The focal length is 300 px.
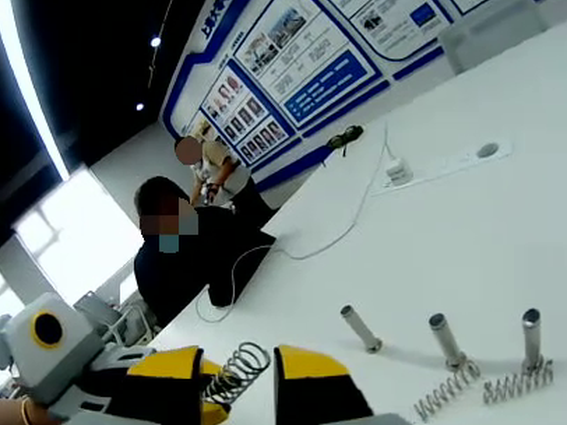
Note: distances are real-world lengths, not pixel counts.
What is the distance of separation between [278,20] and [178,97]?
2.314 metres

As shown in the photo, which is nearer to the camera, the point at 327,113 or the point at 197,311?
the point at 197,311

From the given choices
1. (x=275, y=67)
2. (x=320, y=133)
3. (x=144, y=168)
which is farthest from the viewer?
(x=144, y=168)

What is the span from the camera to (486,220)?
0.272m

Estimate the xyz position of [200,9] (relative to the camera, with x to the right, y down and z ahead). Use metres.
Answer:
(-0.807, -2.192, 2.510)

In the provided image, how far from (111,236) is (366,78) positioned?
164.76 inches

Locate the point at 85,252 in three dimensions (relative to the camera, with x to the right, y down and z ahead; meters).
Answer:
(-3.058, 0.643, 3.809)

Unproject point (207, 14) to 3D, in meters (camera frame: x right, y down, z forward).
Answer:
(-0.728, -2.103, 2.524)

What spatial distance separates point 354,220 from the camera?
1.712ft

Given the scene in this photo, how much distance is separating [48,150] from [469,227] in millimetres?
3763

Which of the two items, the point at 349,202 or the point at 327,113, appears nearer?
the point at 349,202

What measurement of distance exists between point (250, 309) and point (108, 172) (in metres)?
4.762

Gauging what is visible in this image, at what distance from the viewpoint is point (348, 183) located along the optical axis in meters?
0.712

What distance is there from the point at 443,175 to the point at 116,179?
4927 mm

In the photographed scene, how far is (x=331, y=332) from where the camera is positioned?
12.35 inches

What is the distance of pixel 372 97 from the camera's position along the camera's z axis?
226.5 centimetres

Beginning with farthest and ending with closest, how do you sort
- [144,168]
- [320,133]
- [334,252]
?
1. [144,168]
2. [320,133]
3. [334,252]

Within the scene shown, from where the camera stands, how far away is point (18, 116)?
84.07 inches

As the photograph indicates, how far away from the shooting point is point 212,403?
0.115m

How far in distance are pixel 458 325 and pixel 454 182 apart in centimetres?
24.3

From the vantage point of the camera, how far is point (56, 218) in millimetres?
3618

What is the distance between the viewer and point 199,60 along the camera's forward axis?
3.126 m
